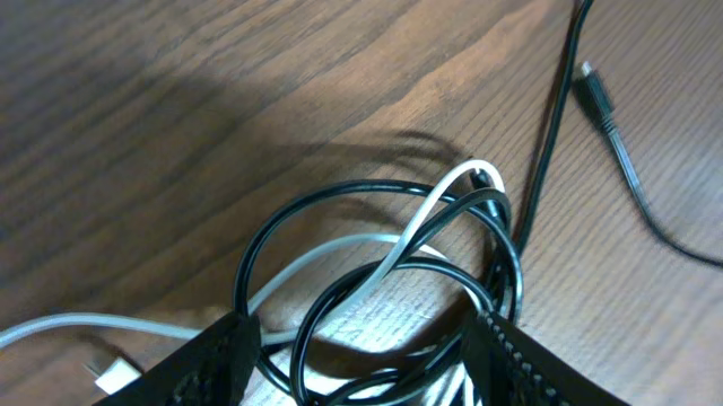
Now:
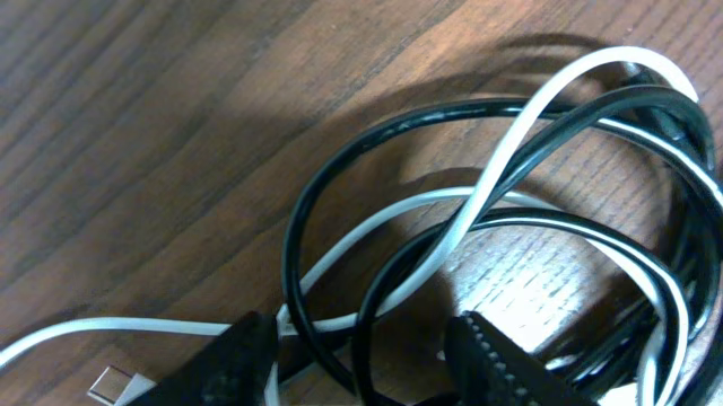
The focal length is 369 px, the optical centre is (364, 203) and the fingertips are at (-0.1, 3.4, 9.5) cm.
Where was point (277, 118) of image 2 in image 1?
[238, 178]
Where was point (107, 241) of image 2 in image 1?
[91, 259]
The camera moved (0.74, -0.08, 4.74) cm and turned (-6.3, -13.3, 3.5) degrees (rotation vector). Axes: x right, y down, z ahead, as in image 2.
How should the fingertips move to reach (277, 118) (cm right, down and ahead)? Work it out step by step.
In image 1: (238, 178)
Lens distortion: small
Without the rotation = (238, 178) rotated by (6.3, 13.3, -3.5) degrees = (325, 144)
Disparity in x = 325 − 277 = 48 px
Pixels from centre = 325 − 364 = -39 px
Depth = (focal length × move right − pixels from centre × move ahead) ÷ disparity = (369 × 0.74 − (-39) × 4.74) ÷ 48 = (273.06 − (-184.86)) ÷ 48 = 457.92 ÷ 48 = 9.5 cm
Right of the camera = (x − centre x) × depth ÷ focal length = (277 − 364) × 9.5 ÷ 369 = -2.2 cm
Down from the camera = (y − centre y) × depth ÷ focal length = (118 − 203) × 9.5 ÷ 369 = -2.2 cm
Offset = (right, down, depth) − fingertips = (-2.2, -2.2, 9.5) − (-0.1, 3.4, 9.5) = (-2.1, -5.6, 0.0) cm
If I closed now, would that point be between the fingertips? no
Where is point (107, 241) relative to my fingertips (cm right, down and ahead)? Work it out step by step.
In image 1: (91, 259)
Lens distortion: small
Without the rotation = (91, 259) rotated by (6.3, 13.3, -3.5) degrees = (210, 225)
Disparity in x = 210 − 107 = 103 px
Pixels from centre = 210 − 364 = -154 px
Depth = (focal length × move right − pixels from centre × move ahead) ÷ disparity = (369 × 0.74 − (-154) × 4.74) ÷ 103 = (273.06 − (-729.96)) ÷ 103 = 1003.02 ÷ 103 = 9.7 cm
Right of the camera = (x − centre x) × depth ÷ focal length = (107 − 364) × 9.7 ÷ 369 = -6.8 cm
Down from the camera = (y − centre y) × depth ÷ focal length = (241 − 203) × 9.7 ÷ 369 = 1.0 cm
Offset = (right, down, depth) − fingertips = (-6.8, 1.0, 9.7) − (-0.1, 3.4, 9.5) = (-6.7, -2.4, 0.2) cm
If I closed now, would that point be between the fingertips? no
